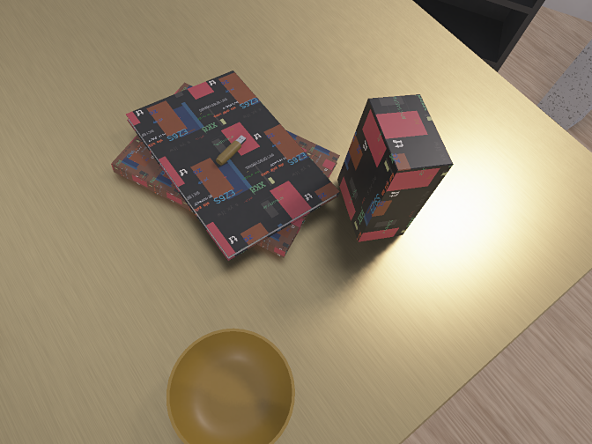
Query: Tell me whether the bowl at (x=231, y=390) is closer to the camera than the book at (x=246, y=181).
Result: Yes
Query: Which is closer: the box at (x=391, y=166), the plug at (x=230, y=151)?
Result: box
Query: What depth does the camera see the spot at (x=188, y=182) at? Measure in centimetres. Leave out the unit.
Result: 57.2
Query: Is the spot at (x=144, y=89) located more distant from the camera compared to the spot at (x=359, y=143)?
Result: Yes
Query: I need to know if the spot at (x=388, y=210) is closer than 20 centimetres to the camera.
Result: No
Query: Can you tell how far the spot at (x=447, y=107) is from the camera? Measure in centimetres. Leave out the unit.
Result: 74.2
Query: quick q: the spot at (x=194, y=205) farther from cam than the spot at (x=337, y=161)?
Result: No
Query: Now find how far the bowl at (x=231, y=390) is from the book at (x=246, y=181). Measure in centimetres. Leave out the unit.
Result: 24.6
